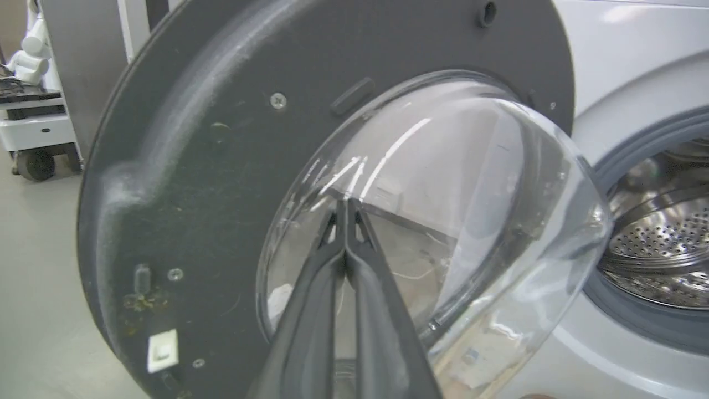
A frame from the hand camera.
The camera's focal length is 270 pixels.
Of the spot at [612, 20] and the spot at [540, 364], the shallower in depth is the spot at [612, 20].
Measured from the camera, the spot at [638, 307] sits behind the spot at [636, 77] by 8.3 cm.
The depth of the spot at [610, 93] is 32.1 cm.
